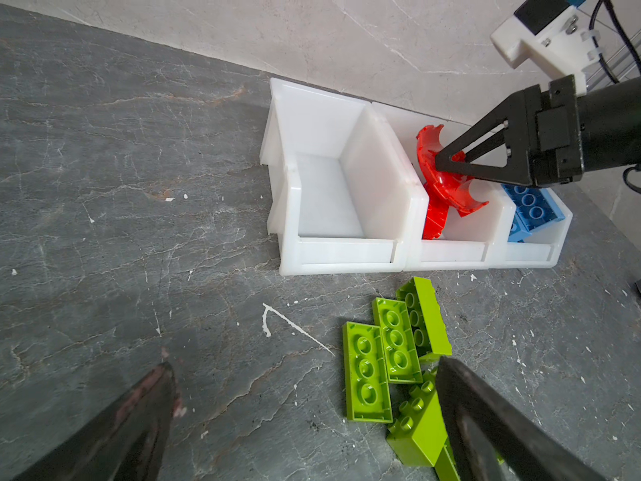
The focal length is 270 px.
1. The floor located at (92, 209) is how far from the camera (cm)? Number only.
21.3
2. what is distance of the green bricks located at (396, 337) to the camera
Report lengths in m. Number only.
0.240
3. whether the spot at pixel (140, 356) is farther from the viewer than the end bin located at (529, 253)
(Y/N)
N
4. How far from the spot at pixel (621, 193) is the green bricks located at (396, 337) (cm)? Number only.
73.6
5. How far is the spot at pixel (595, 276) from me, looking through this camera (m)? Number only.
0.444
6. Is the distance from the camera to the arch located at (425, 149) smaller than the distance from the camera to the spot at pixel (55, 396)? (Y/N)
N
